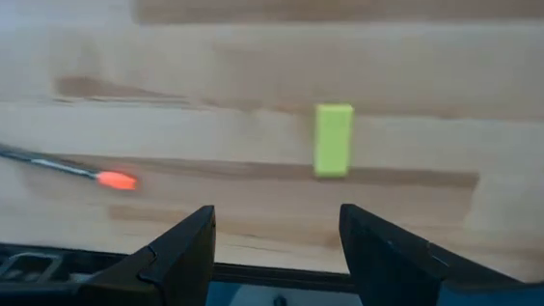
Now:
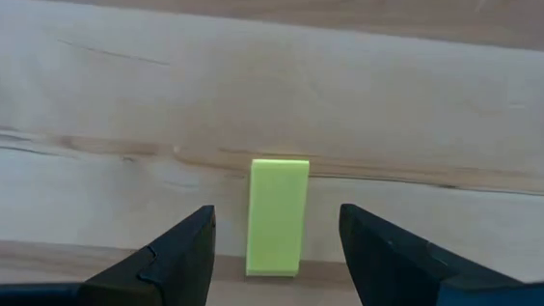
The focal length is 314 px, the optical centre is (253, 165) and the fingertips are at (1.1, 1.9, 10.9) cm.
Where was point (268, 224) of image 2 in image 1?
[328, 144]
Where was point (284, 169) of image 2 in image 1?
[336, 113]
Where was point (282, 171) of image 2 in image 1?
[335, 114]
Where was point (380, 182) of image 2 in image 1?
[402, 118]
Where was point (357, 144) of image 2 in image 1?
[386, 93]
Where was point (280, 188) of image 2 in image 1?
[334, 124]
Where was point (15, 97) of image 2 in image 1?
[181, 78]
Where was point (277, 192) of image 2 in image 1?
[332, 126]
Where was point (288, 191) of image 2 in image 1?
[339, 126]
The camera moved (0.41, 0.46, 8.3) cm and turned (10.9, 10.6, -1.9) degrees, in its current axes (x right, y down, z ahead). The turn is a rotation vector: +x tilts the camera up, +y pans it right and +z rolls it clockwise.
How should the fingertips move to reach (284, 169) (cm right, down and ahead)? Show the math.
In image 1: (336, 113)
Lens distortion: small
Without the rotation = (336, 113) rotated by (-10.9, -10.6, 1.9) degrees = (276, 176)
Disparity in x = 276 - 284 = -8 px, too small to triangulate
Depth by eye: about 11.3 cm
Right of the camera = (x - centre x) * depth / focal length = (284 - 253) * 11.3 / 314 = 1.1 cm
Down from the camera = (y - centre y) * depth / focal length = (169 - 165) * 11.3 / 314 = 0.1 cm
From the fingertips = (right, down, depth) - fingertips = (1.1, 0.1, 11.3) - (1.1, 1.9, 10.9) = (0.0, -1.8, 0.4) cm
Between the fingers? maybe
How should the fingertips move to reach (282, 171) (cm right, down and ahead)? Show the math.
In image 1: (335, 114)
Lens distortion: small
Without the rotation = (335, 114) rotated by (-10.9, -10.6, 1.9) degrees = (275, 177)
Disparity in x = 275 - 282 = -7 px, too small to triangulate
Depth by eye: about 11.3 cm
Right of the camera = (x - centre x) * depth / focal length = (282 - 253) * 11.3 / 314 = 1.0 cm
Down from the camera = (y - centre y) * depth / focal length = (171 - 165) * 11.3 / 314 = 0.2 cm
From the fingertips = (right, down, depth) - fingertips = (1.0, 0.2, 11.3) - (1.1, 1.9, 10.9) = (-0.1, -1.7, 0.4) cm
Between the fingers? maybe
